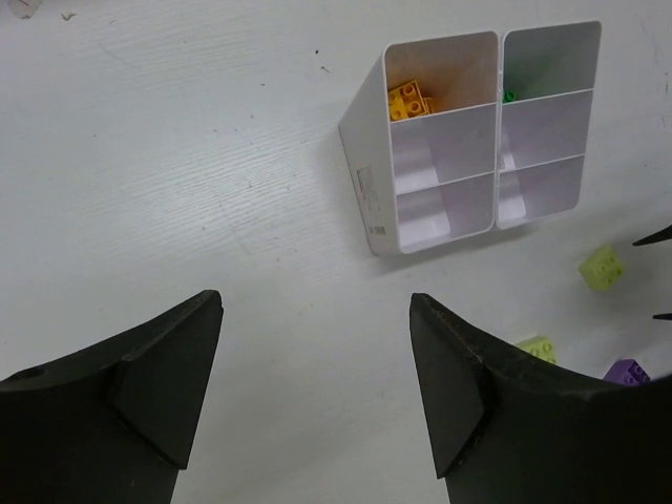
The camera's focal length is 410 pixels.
Input: Counting everything to the gripper's right as seen by the camera, is the green lego near 603,268 one of the things counted? Answer in JSON.
Output: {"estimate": "yes"}
Input: Would the NumPy slice img[:, :img.shape[1] // 2] include the yellow lego near 540,345? Answer in JSON.
Output: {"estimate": "no"}
